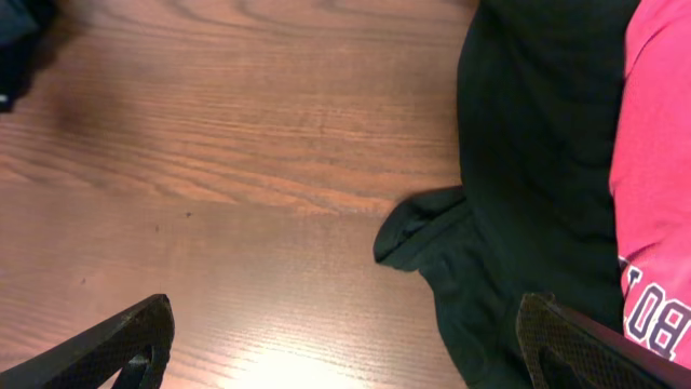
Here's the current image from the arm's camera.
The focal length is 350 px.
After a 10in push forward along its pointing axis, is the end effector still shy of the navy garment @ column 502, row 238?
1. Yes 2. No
2
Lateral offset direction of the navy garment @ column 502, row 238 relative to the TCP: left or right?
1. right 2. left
1
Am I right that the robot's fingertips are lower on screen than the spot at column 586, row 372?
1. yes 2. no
2
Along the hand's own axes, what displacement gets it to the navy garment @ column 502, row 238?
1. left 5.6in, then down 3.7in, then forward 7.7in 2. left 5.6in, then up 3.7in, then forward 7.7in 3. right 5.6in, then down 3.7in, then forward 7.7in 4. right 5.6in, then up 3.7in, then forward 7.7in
3
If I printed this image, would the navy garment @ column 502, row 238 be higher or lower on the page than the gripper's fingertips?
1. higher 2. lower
1
